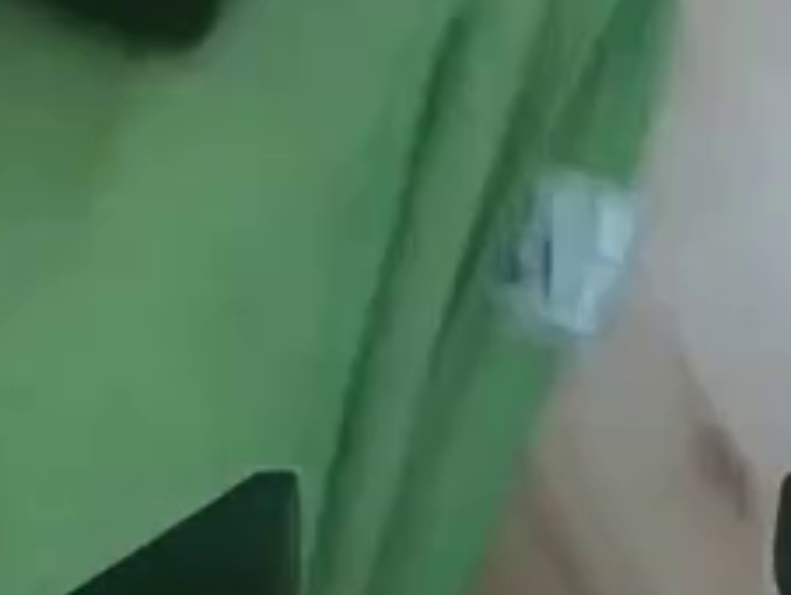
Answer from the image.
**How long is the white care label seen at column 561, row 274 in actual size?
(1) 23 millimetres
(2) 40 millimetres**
(1)

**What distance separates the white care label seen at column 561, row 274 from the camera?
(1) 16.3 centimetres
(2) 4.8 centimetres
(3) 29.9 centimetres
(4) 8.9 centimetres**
(1)

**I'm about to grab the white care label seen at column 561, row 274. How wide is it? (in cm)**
1.6 centimetres

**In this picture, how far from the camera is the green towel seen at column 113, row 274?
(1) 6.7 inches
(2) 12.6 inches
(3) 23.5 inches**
(1)

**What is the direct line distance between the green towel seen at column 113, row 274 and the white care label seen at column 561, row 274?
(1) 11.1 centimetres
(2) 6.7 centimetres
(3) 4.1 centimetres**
(2)

